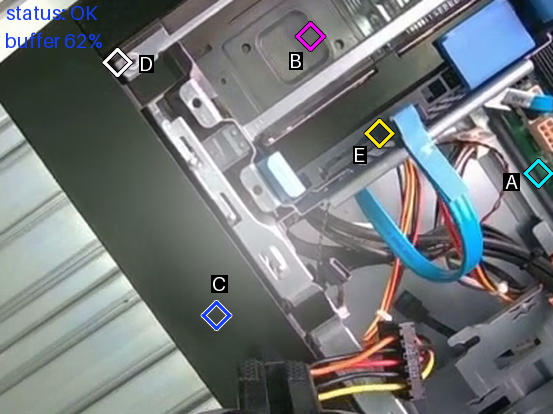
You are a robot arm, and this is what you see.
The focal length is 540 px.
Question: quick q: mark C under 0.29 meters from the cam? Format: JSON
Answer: {"result": true}

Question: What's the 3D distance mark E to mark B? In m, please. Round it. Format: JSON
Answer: {"result_m": 0.16}

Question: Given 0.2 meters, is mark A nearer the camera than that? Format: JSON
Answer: {"result": false}

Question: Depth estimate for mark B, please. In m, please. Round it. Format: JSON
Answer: {"result_m": 0.33}

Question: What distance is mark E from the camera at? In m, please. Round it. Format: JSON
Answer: {"result_m": 0.19}

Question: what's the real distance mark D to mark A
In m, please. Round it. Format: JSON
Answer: {"result_m": 0.27}

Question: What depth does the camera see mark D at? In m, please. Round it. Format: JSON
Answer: {"result_m": 0.17}

